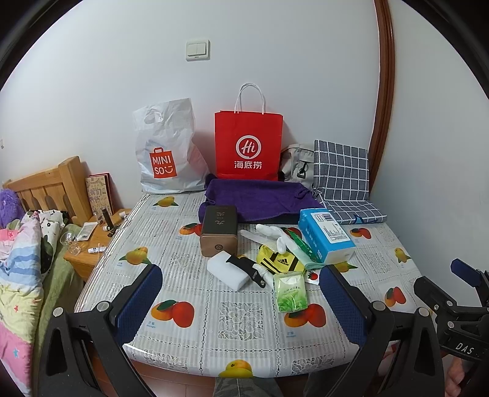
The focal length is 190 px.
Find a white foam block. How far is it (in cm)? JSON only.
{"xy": [225, 270], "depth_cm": 34.7}
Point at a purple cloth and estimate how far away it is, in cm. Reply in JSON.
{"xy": [257, 200], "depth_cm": 61.9}
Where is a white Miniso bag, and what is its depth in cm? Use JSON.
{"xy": [172, 164], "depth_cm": 55.1}
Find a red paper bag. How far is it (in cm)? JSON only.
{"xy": [248, 138], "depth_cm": 59.8}
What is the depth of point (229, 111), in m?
0.641
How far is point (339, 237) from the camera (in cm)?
39.8
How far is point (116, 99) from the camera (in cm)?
56.0
